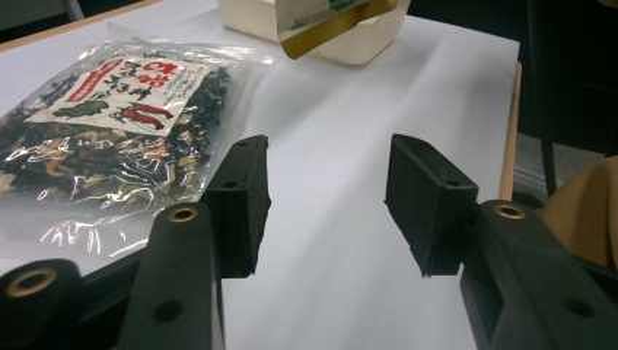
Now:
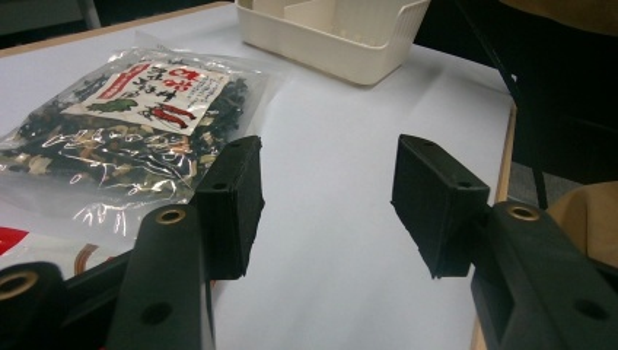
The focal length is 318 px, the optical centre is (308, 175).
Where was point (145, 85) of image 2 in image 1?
[117, 83]
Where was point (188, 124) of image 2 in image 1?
[165, 124]
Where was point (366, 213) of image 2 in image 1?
[361, 209]
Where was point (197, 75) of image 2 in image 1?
[174, 67]
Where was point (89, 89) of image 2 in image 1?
[57, 92]
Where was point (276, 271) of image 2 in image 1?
[265, 282]
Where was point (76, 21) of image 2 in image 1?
[58, 15]
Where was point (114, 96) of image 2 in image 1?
[83, 99]
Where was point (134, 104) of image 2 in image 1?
[105, 105]
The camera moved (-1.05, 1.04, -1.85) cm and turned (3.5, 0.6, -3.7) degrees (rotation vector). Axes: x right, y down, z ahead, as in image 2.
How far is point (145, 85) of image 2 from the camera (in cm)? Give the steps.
Match in image 1: (117, 83)
Lens distortion: small
Without the rotation = (117, 83) rotated by (-3.5, -0.6, 3.7) degrees = (121, 91)
Parallax in x = 121 - 145 = -24 px
Pixels from centre = 121 - 308 = -187 px
Depth = (focal length · move right - pixels from centre · move ahead) / parallax = (318 · (-1.05) - (-187) · (-1.85)) / (-24) = (-333.9 - 345.95) / (-24) = -679.85 / (-24) = 28.3 cm
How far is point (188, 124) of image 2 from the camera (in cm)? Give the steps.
Match in image 1: (165, 124)
Lens distortion: small
Without the rotation = (165, 124) rotated by (-3.5, -0.6, 3.7) degrees = (165, 134)
Parallax in x = 165 - 188 = -23 px
Pixels from centre = 165 - 308 = -143 px
Depth = (focal length · move right - pixels from centre · move ahead) / parallax = (318 · (-1.05) - (-143) · (-1.85)) / (-23) = (-333.9 - 264.55) / (-23) = -598.45 / (-23) = 26.0 cm
